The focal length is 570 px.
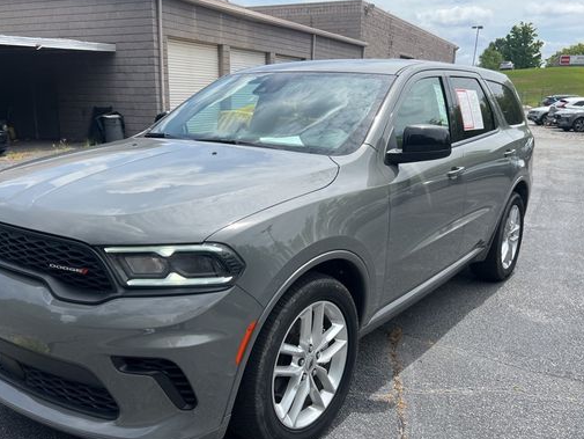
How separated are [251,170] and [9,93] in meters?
17.6

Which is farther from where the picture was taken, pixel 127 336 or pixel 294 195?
pixel 294 195

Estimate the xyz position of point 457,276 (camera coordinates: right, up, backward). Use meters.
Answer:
(1.58, -0.54, -5.46)

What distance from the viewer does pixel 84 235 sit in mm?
2125

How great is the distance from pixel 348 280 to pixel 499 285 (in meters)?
2.77

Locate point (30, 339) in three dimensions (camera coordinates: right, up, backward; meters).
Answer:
(-0.99, -0.46, -2.17)

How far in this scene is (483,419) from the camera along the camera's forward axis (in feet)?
9.81

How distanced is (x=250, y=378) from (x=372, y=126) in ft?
5.07

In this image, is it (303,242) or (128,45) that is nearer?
(303,242)

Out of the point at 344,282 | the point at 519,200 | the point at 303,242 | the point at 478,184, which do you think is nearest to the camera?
the point at 303,242

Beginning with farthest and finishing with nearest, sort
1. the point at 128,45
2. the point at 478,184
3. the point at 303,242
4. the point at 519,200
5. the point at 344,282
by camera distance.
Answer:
the point at 128,45 → the point at 519,200 → the point at 478,184 → the point at 344,282 → the point at 303,242

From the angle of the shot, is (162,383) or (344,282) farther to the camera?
(344,282)

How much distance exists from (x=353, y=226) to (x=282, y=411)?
3.02ft

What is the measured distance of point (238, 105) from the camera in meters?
3.73

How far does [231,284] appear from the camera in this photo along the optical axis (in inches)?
84.2

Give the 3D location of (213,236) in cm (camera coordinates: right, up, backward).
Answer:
(-29, -7, -214)

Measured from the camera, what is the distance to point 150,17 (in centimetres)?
1495

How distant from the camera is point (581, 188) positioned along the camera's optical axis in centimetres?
1133

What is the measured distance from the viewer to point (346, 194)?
9.03ft

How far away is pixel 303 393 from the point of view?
2661 mm

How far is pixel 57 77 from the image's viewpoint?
1688cm

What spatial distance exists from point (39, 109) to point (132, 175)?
54.7 ft

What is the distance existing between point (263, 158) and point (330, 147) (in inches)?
15.0
